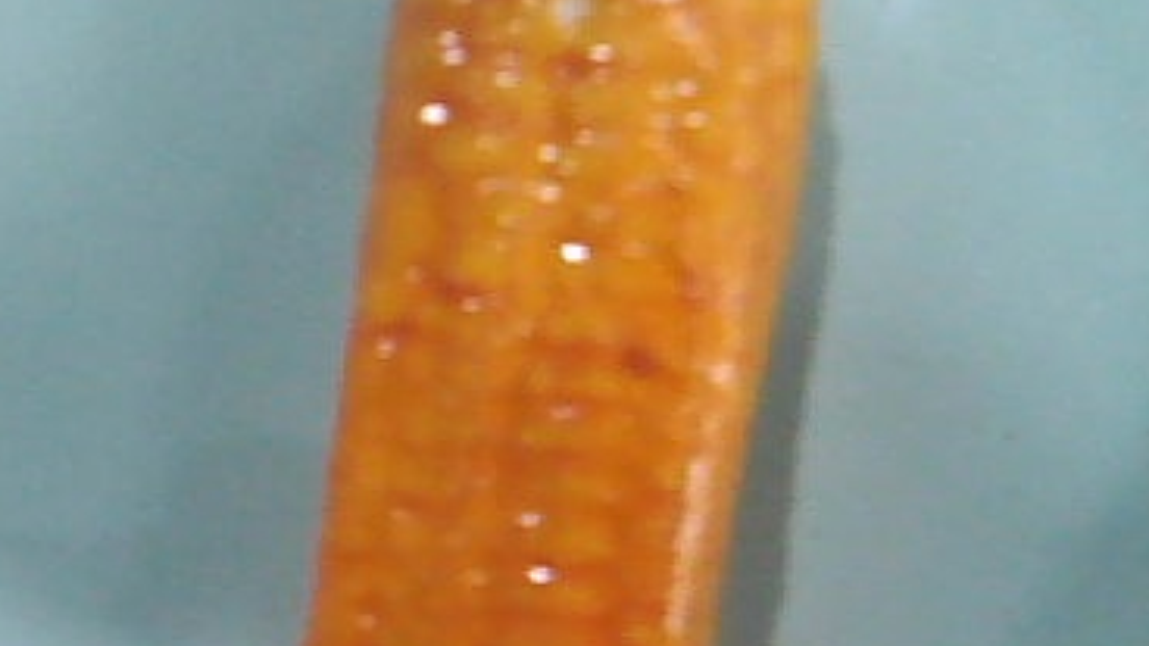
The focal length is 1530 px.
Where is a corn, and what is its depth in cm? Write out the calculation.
Position in the image: (604, 14)
Endpoints: (330, 485), (726, 540)
Size in pixels = √((726 - 330)² + (540 - 485)²) = 400 px
Physical size ≈ 3.3 cm
Distance from the camera = focal length × physical size / size in pixels = 1530 × 3.3 / 400 = 12.6 cm
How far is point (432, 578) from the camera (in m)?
0.126
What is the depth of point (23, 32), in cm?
16.7
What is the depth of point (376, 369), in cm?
12.7
